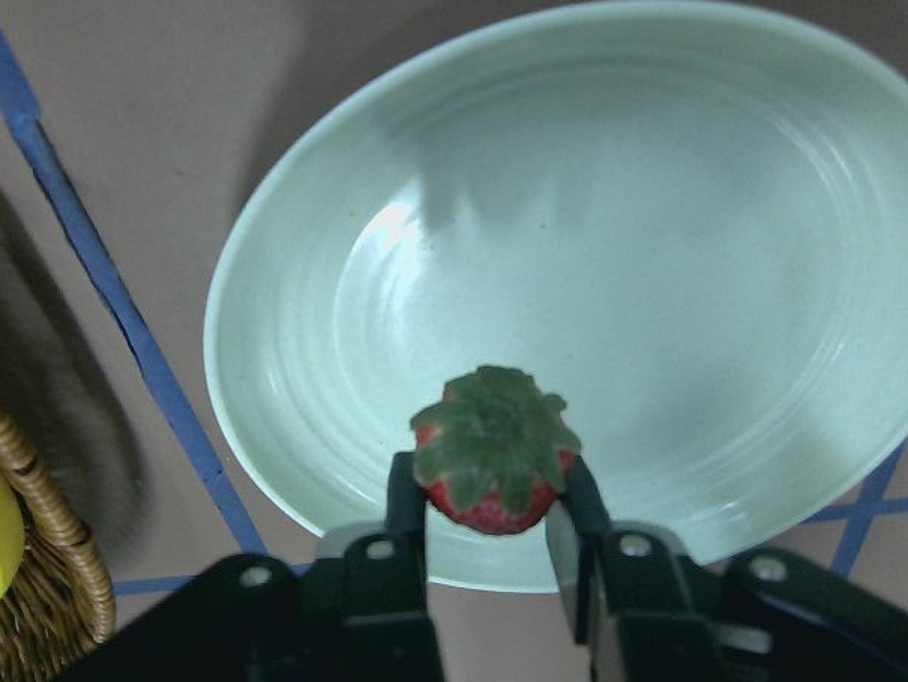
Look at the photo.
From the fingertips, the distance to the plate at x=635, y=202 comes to 7.8 cm.
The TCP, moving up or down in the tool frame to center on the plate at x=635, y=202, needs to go 6.3 cm up.
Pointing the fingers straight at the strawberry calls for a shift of 0.0 cm to the right and 1.7 cm up.
